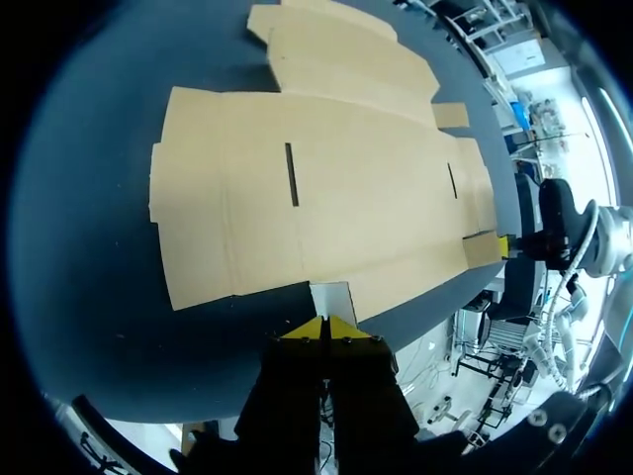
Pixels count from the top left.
Which sits closer to the camera, the point at column 441, row 248 or the point at column 307, row 293, in this frame?
Answer: The point at column 307, row 293
Checking: how far is the point at column 267, row 174 from my camera right now?
Answer: 12.2 centimeters
distance the point at column 267, row 174 and the point at column 441, row 248
Answer: 18.1 centimeters
the depth at the point at column 403, row 123?
Answer: 17.8 centimeters
How far does the camera sit from the point at column 343, row 143?
Answer: 14.7 centimeters
